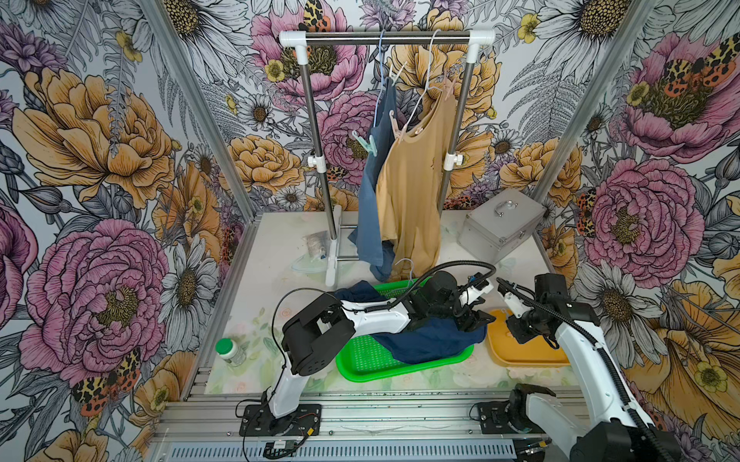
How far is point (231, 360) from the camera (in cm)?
80.4
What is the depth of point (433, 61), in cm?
83.9
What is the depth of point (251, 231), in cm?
120.9
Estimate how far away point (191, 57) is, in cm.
82.4
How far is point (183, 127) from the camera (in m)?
0.85
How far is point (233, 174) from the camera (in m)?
1.09
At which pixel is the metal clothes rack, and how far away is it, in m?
(475, 40), 0.599 m
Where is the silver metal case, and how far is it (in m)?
(491, 231), 0.971 m
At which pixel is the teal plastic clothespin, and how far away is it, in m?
(370, 146), 0.632 m
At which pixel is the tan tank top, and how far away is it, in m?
(413, 163), 0.696 m
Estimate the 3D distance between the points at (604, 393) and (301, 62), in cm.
80.7
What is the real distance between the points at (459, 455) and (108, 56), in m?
1.44
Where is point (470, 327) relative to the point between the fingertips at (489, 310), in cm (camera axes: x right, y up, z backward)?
-6.8, -2.7, 5.7
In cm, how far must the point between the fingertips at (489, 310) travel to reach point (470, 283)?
15.0
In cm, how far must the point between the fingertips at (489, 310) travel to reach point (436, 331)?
15.5
